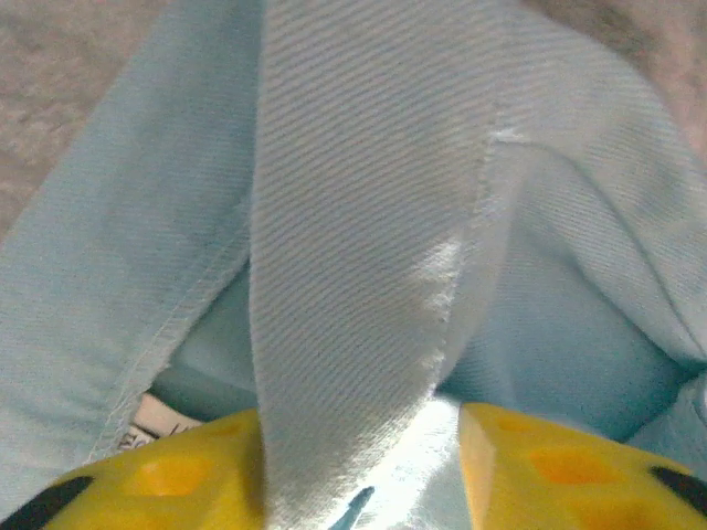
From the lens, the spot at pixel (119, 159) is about 9.8 cm away.
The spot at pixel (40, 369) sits 11.2 cm from the camera.
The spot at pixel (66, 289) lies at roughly 10.6 cm from the camera.
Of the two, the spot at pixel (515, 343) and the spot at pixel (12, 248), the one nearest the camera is the spot at pixel (12, 248).
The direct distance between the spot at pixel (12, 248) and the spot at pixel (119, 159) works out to 3.3 cm.
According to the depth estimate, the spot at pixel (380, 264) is 8.4 cm from the camera.
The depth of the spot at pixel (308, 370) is 8.3 cm.
